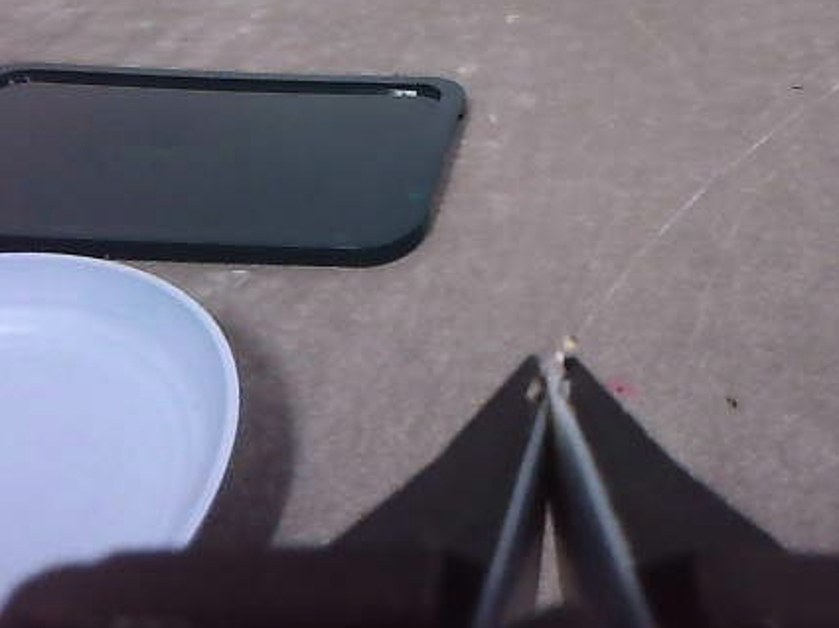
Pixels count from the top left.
Question: How far apart sideways are the gripper tips and the plate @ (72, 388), and in what direction?
Options: left: 16.2 cm | right: 16.2 cm
Answer: left: 16.2 cm

Question: I need the approach-axis distance from the fingertips to the plate.
Options: 120.6 cm | 15.5 cm | 30.8 cm | 60.9 cm
Answer: 15.5 cm

